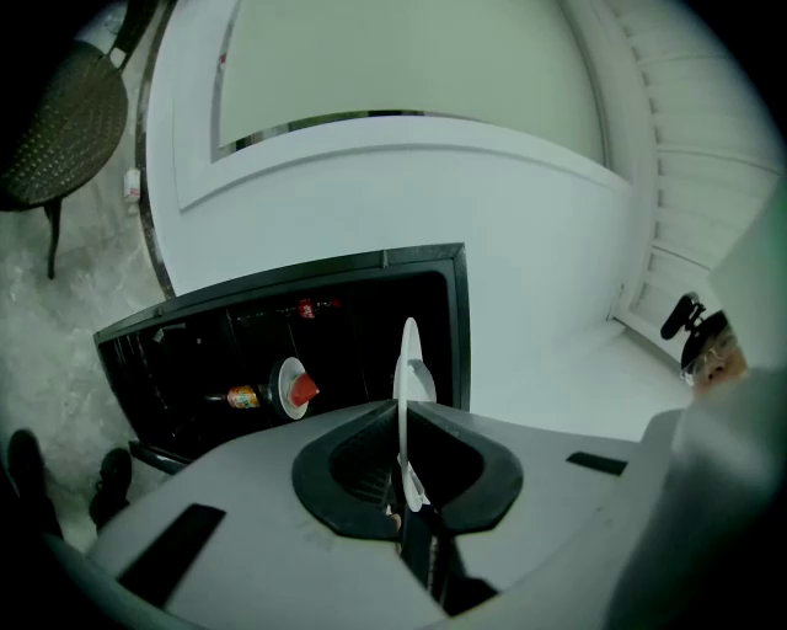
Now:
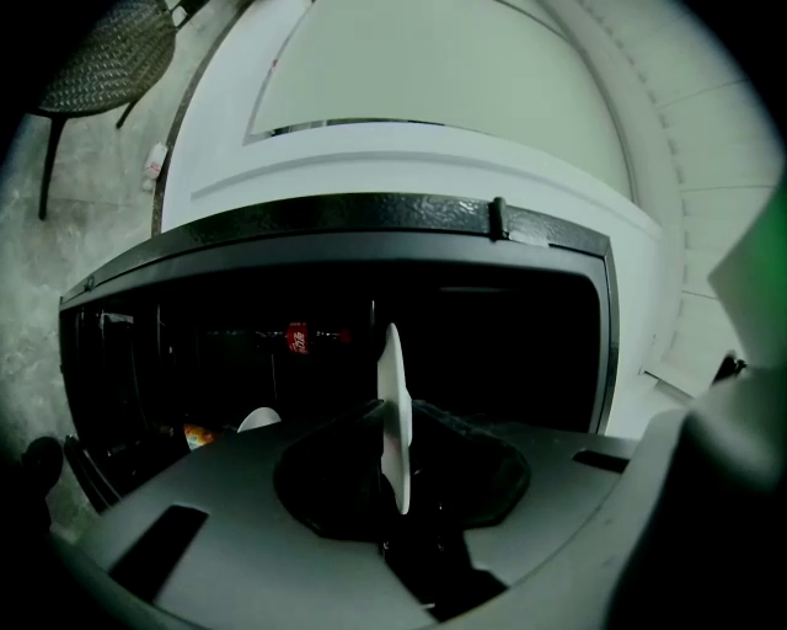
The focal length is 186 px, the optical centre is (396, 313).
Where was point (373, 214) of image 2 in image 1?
[336, 266]
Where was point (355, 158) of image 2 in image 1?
[319, 158]
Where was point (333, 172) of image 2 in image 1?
[303, 174]
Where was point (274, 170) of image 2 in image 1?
[252, 179]
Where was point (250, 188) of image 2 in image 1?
[235, 198]
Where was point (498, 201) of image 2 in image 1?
[383, 250]
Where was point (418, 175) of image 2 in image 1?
[374, 166]
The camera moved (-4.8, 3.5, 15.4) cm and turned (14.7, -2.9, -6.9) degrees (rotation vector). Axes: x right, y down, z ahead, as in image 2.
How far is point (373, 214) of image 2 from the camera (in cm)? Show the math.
Same point in image 1: (336, 266)
Lens distortion: small
Without the rotation = (336, 266) rotated by (-14.7, 2.9, 6.9) degrees = (351, 309)
Shift in y = 309 − 214 = 95 px
Pixels from centre = 309 − 313 = -4 px
Depth = (focal length × move down − pixels from centre × move ahead) / shift = (186 × 3.5 − (-4) × 15.4) / 95 = (651 − (-61.6)) / 95 = 712.6 / 95 = 7.5 cm
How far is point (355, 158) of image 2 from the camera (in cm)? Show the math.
Same point in image 1: (319, 158)
Lens distortion: too large to triangulate
Depth by eye ≈ 35.8 cm
